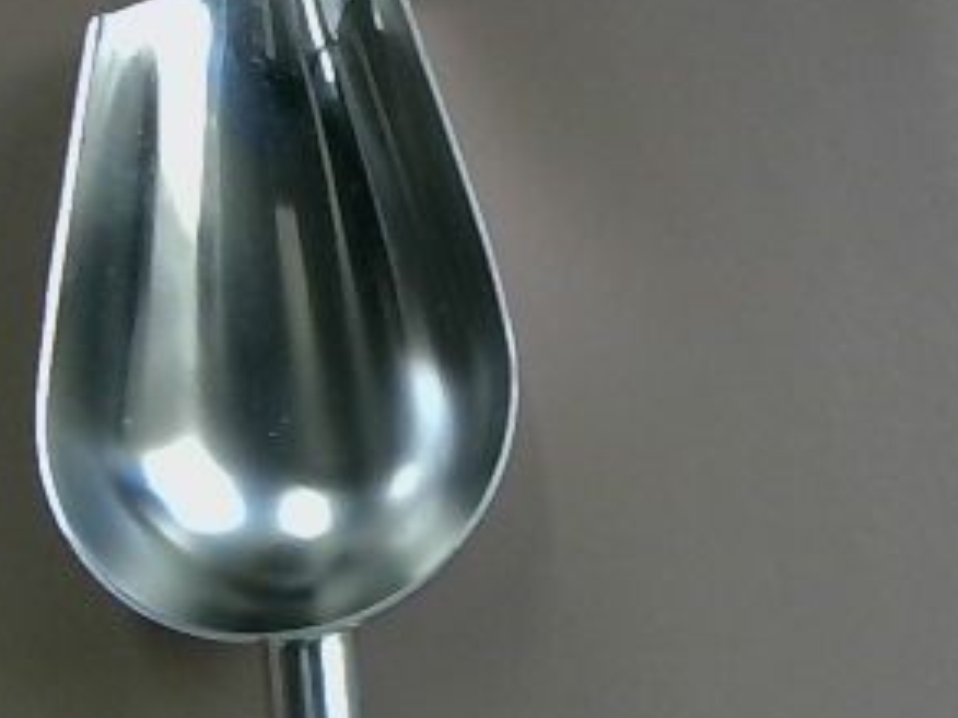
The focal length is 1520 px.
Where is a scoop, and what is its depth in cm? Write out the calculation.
Position in the image: (273, 372)
Endpoints: (51, 499), (462, 536)
Size in the image = √((462 - 51)² + (536 - 499)²) = 413 px
Real size ≈ 8.2 cm
Depth = focal length × real size / size in the image = 1520 × 8.2 / 413 = 30.2 cm
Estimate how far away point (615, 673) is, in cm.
33.4
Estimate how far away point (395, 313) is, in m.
0.32
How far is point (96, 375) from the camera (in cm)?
31.5
